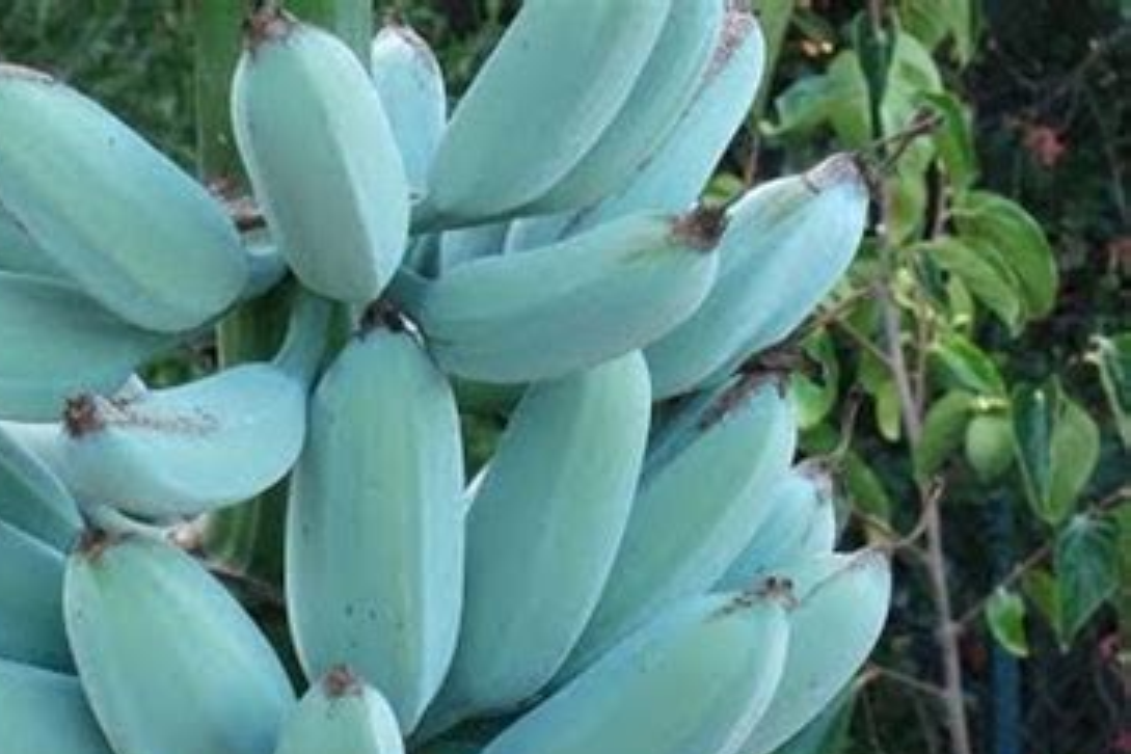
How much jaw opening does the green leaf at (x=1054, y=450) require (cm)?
I'd say 4 centimeters.
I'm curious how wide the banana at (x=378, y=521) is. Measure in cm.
I'd estimate 5 centimeters.
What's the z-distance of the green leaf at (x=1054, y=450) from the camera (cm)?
229 centimeters or so.
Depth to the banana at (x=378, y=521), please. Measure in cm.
That's 124 centimeters.
